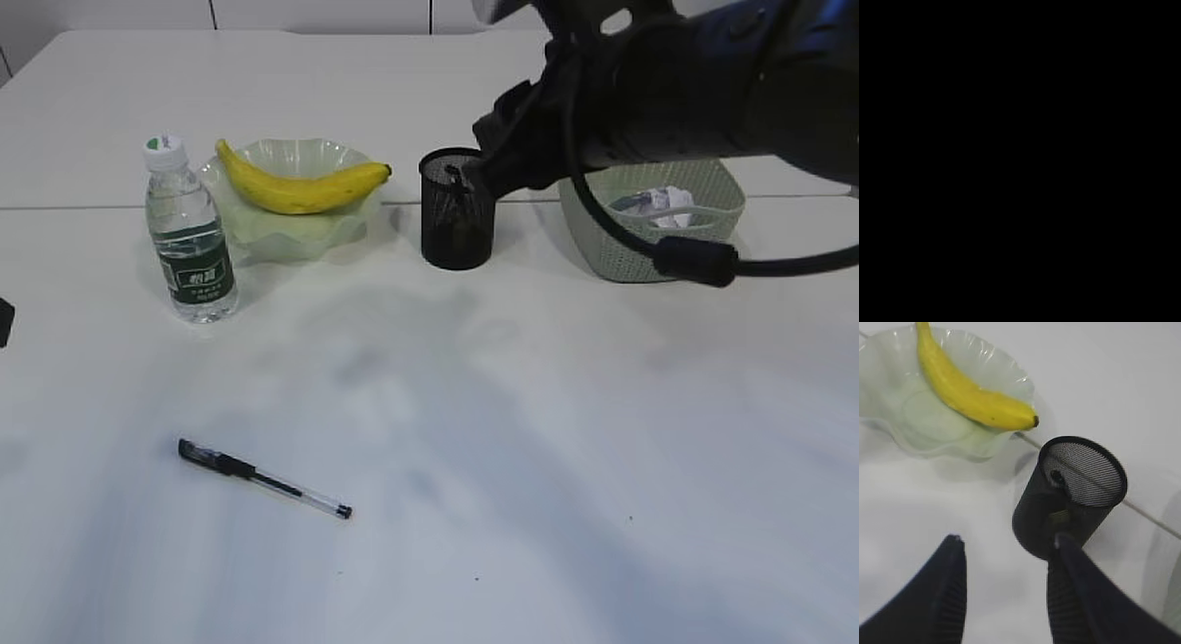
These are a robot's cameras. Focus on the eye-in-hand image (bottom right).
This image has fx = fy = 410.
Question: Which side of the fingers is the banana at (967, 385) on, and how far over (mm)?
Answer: 39 millimetres left

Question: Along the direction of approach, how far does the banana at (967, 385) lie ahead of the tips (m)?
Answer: Around 0.394 metres

